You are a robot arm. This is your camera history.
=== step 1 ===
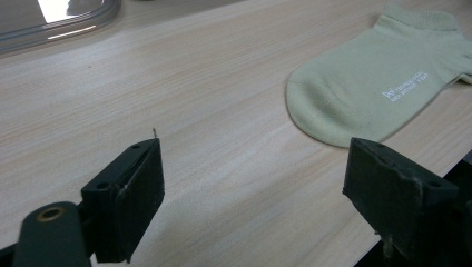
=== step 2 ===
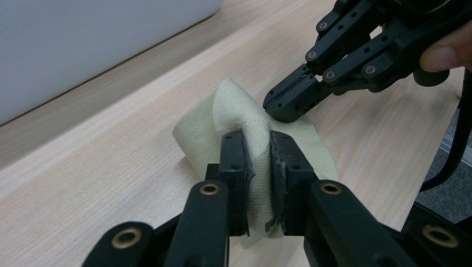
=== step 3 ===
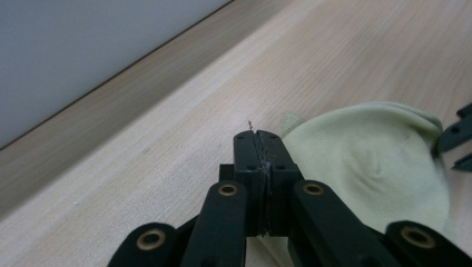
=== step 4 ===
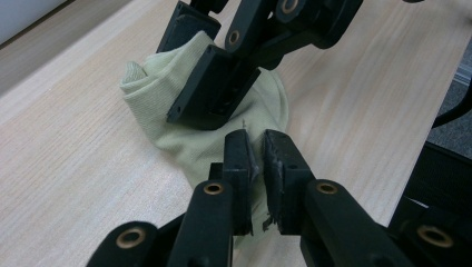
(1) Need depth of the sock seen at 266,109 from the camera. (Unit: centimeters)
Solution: about 11.7 centimetres
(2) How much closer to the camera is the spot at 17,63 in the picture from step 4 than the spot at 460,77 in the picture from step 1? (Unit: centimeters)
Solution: 5.6 centimetres
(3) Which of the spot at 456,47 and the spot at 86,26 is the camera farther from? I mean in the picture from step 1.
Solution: the spot at 456,47
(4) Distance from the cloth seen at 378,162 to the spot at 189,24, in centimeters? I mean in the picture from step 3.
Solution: about 13.9 centimetres
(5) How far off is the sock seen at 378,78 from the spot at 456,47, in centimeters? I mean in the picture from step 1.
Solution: about 11.1 centimetres
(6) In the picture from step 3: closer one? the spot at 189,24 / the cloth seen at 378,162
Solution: the cloth seen at 378,162
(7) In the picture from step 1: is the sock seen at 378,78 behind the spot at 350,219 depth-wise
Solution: yes
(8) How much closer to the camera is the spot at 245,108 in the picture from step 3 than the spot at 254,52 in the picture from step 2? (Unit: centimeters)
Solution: 9.1 centimetres
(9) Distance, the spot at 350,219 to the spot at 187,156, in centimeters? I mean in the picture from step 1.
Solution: about 9.4 centimetres
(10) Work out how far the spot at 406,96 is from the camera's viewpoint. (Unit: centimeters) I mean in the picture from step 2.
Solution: about 22.8 centimetres
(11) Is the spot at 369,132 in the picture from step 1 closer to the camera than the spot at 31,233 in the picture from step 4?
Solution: no
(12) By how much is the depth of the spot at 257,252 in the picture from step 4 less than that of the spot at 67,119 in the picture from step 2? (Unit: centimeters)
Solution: 6.6 centimetres
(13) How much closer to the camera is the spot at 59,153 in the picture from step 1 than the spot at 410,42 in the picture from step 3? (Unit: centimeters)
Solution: 6.1 centimetres
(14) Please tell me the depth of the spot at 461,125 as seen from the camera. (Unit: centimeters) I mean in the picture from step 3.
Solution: about 11.0 centimetres
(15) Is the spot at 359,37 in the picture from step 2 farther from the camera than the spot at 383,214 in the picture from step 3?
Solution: yes
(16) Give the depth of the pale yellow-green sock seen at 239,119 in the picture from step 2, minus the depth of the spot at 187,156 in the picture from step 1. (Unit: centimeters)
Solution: -3.2 centimetres
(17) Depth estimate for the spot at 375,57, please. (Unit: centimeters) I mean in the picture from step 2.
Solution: about 13.7 centimetres
